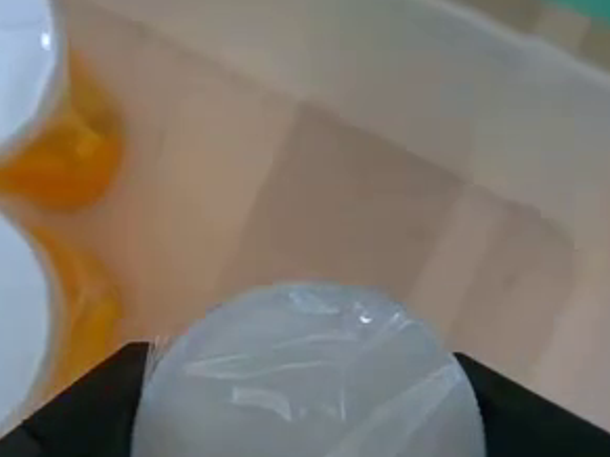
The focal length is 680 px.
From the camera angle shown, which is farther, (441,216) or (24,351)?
(441,216)

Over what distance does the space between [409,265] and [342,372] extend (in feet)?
0.370

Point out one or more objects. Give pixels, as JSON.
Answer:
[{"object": "clear bin", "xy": [575, 114]}]

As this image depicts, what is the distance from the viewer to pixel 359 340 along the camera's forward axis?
0.268ft

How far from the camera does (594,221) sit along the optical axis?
0.196 metres

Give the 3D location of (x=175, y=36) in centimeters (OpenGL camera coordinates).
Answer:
(-3.7, 5.4, -19.3)

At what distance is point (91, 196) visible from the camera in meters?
0.181

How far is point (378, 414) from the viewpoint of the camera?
7.9cm

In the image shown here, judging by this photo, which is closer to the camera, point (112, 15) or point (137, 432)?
point (137, 432)

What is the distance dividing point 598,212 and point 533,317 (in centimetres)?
3.5

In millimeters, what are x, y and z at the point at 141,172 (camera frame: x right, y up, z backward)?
(-46, 15, -187)

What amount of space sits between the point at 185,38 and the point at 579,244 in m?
0.124

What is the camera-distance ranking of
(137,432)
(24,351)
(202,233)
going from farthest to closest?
1. (202,233)
2. (24,351)
3. (137,432)

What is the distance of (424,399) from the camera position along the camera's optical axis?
8.0 cm

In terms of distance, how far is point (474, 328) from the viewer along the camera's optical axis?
0.621ft

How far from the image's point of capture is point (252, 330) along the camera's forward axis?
0.082 m

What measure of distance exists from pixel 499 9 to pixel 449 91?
0.028 m

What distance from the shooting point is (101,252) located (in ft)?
0.603
